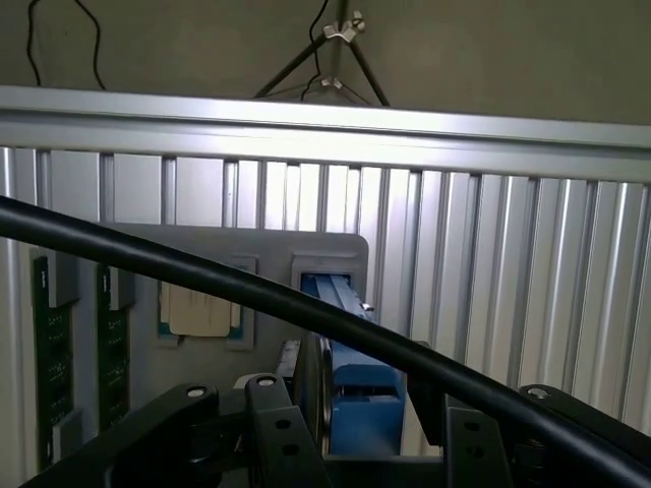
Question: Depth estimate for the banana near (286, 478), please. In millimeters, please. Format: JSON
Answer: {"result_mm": null}

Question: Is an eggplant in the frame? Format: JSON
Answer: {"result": false}

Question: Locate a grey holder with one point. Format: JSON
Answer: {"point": [120, 291]}

